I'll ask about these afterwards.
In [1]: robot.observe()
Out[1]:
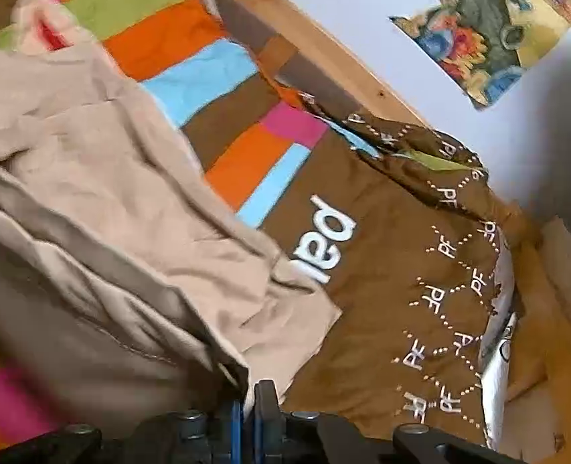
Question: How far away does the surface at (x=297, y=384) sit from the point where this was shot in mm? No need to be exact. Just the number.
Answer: 446

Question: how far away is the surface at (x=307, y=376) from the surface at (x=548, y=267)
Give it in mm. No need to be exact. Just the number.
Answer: 515

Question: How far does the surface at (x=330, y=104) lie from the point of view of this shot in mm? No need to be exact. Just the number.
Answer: 845

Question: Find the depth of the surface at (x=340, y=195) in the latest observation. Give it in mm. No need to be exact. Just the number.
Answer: 700

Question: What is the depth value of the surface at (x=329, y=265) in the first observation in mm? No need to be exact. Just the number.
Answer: 617

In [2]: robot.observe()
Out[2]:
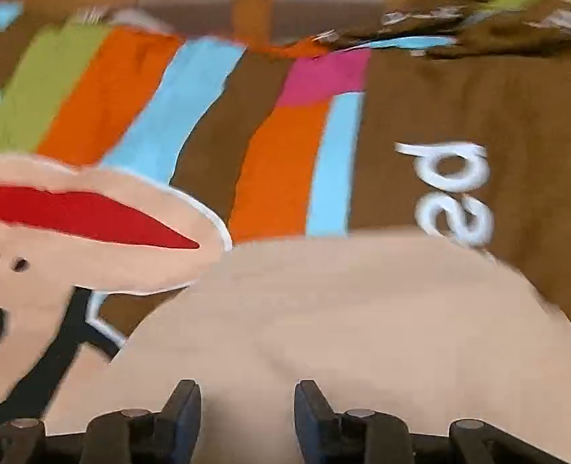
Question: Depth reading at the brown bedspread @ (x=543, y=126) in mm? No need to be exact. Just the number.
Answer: 365

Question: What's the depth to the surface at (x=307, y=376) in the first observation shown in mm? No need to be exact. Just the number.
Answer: 462

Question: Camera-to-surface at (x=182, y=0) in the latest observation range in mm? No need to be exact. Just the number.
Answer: 597

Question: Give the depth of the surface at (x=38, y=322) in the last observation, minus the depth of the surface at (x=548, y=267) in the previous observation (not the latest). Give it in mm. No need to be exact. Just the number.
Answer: -446

